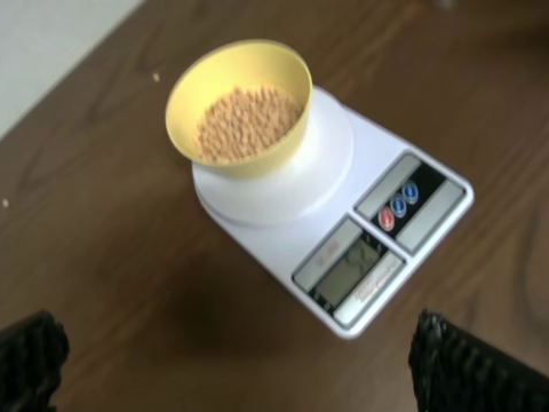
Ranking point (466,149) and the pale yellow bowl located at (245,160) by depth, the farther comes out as point (466,149).
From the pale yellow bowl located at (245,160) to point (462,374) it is 20.1 cm.
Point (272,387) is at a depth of 27.6 cm.
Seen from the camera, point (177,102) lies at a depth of 30.4 cm.
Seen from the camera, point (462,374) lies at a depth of 8.2 cm.
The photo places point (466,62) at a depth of 36.0 cm.
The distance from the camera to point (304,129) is 29.3 cm.
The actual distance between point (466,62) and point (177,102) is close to 26.9 cm.
